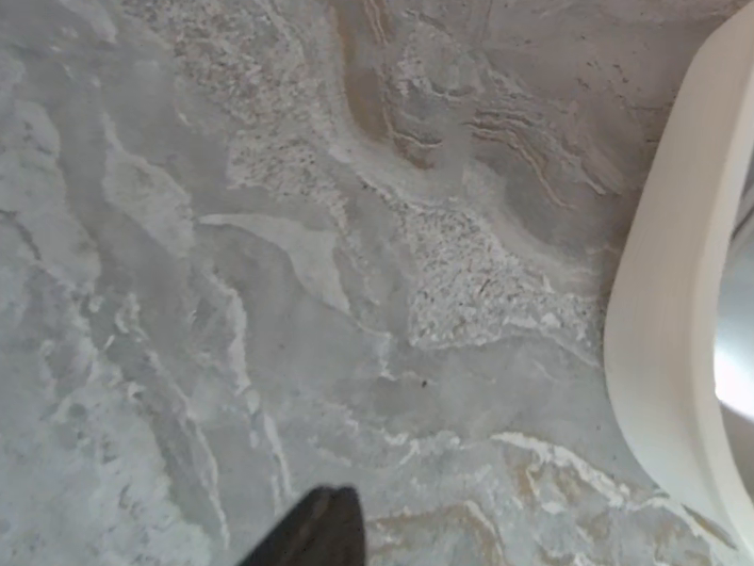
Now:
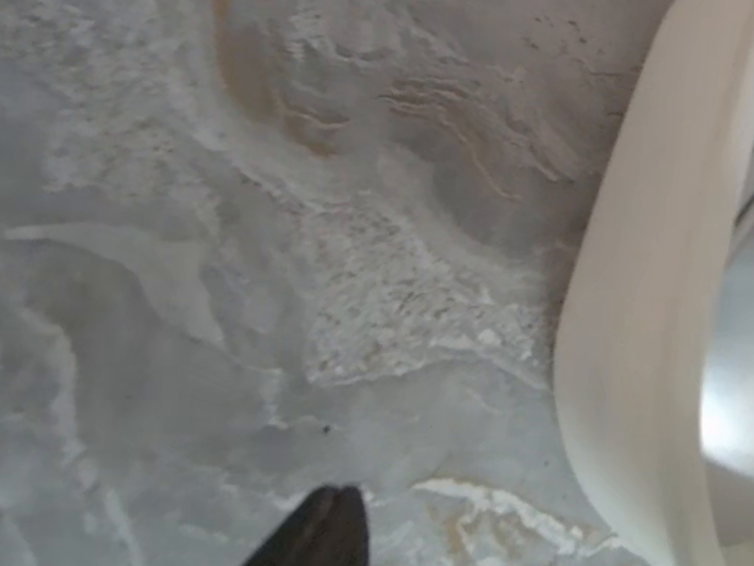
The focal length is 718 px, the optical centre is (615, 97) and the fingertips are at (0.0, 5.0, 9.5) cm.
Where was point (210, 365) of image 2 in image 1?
[339, 326]
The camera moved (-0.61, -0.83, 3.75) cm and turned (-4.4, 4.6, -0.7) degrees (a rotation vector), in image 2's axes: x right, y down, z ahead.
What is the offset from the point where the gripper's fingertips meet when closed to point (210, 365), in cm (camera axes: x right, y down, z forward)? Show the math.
In image 1: (339, 326)
Lens distortion: small
Without the rotation = (339, 326) rotated by (4.4, -4.6, 0.7) degrees = (275, 270)
Disparity in y = 270 - 365 = -95 px
Pixels from centre = 270 - 97 = 173 px
Depth = (focal length × move down - pixels from centre × move ahead) / disparity = (718 × (-0.83) - 173 × 3.75) / (-95) = (-595.94 - 648.75) / (-95) = -1244.69 / (-95) = 13.1 cm
Right of the camera ≈ -7.4 cm
Down from the camera ≈ 4.6 cm
Offset = (right, down, depth) - fingertips = (-7.4, 4.6, 13.1) - (0.0, 5.0, 9.5) = (-7.4, -0.4, 3.6) cm
Between the fingers? no
